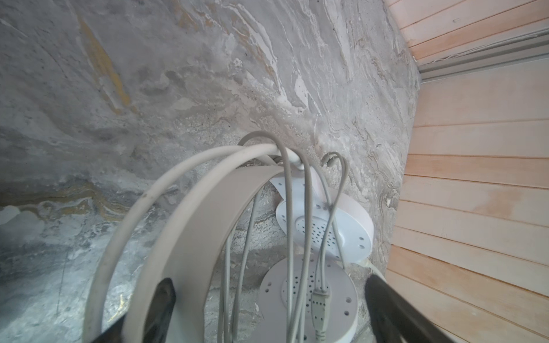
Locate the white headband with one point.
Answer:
(190, 226)

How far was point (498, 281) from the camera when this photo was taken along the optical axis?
16.10 inches

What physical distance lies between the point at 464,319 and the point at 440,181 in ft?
0.950

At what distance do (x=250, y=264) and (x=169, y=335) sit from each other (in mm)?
137

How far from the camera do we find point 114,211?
13.2 centimetres

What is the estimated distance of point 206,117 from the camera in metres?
0.167

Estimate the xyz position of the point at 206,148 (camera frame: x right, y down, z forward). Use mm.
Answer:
(-60, -18, 170)

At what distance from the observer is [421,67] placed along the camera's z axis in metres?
0.539

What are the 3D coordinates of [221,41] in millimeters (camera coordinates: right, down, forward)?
(-46, -105, 170)

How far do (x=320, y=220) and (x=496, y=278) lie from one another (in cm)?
50.8

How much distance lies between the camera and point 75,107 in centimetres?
11.6

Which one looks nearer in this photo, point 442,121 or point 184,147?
point 184,147

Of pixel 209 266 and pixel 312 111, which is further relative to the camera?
pixel 312 111

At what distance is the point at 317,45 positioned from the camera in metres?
0.250

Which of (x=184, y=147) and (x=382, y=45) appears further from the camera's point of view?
(x=382, y=45)

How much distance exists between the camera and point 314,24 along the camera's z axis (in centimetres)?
24.3

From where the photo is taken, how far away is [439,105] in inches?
20.67

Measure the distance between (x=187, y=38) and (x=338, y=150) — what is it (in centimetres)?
23.5
